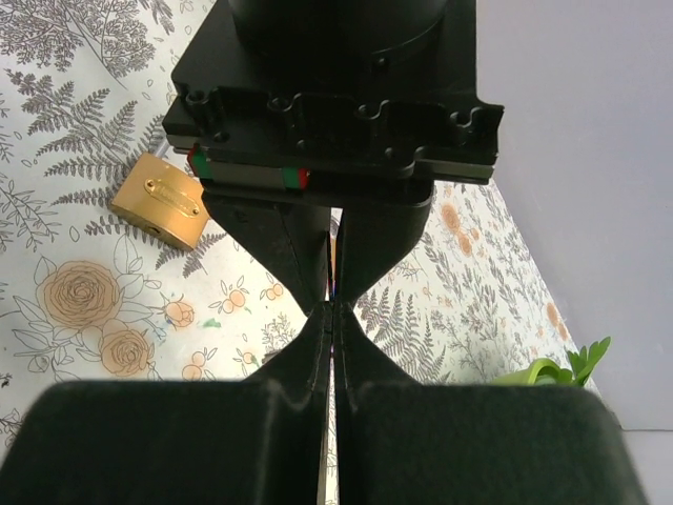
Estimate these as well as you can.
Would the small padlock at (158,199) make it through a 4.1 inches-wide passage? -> Yes
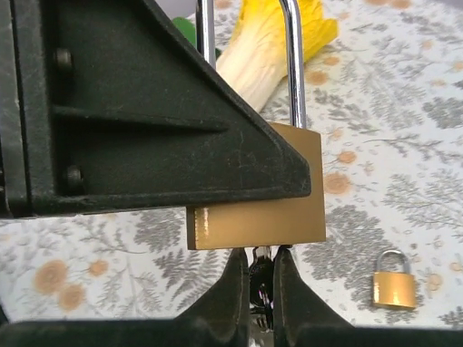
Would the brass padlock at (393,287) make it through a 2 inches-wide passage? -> Yes
